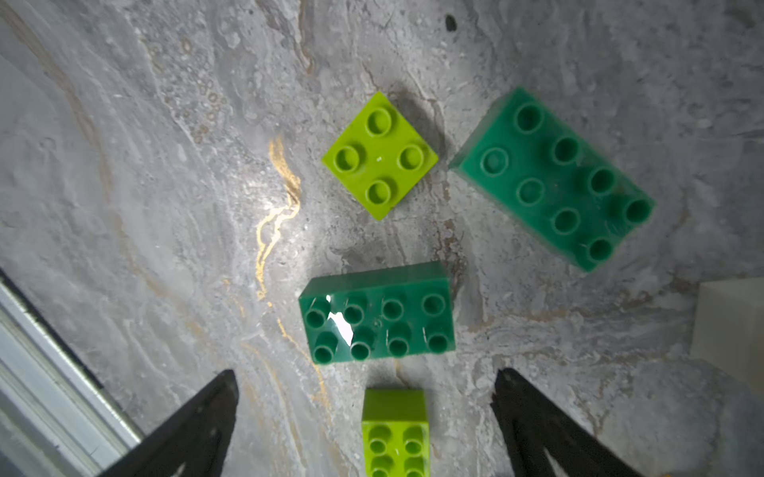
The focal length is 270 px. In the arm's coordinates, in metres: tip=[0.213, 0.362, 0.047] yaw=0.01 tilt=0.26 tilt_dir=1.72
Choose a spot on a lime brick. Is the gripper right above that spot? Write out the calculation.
Lime brick: pixel (394, 429)
Spot straight below the gripper: (373, 357)
Error right in the picture ≈ 0.010 m
Error up in the picture ≈ -0.038 m
Picture right, in the arm's axes = (cos(yaw), sin(yaw)) = (cos(0.01), sin(0.01)) = (1.000, 0.010)
Picture up, in the arm's axes = (-sin(yaw), cos(yaw)) = (-0.010, 1.000)
Move = error right · picture right + error up · picture up = 0.010 · (1.000, 0.010) + (-0.038) · (-0.010, 1.000) = (0.010, -0.038) m
Goal = tip + move = (0.213, 0.362) + (0.010, -0.038) = (0.223, 0.324) m
Length of the move = √(0.010² + (-0.038)²) = 0.039 m
Lined up (within 0.02 m)? 0.039 ≥ 0.02, so no
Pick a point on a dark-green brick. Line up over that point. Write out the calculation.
Dark-green brick: pixel (378, 313)
Spot straight below the gripper: (373, 357)
Error right in the picture ≈ 0.001 m
Error up in the picture ≈ 0.017 m
Picture right, in the arm's axes = (cos(yaw), sin(yaw)) = (cos(0.01), sin(0.01)) = (1.000, 0.010)
Picture up, in the arm's axes = (-sin(yaw), cos(yaw)) = (-0.010, 1.000)
Move = error right · picture right + error up · picture up = 0.001 · (1.000, 0.010) + 0.017 · (-0.010, 1.000) = (0.001, 0.017) m
Goal = tip + move = (0.213, 0.362) + (0.001, 0.017) = (0.214, 0.379) m
Length of the move = √(0.001² + 0.017²) = 0.017 m
Lined up before moving (within 0.02 m)? 0.017 < 0.02, so yes
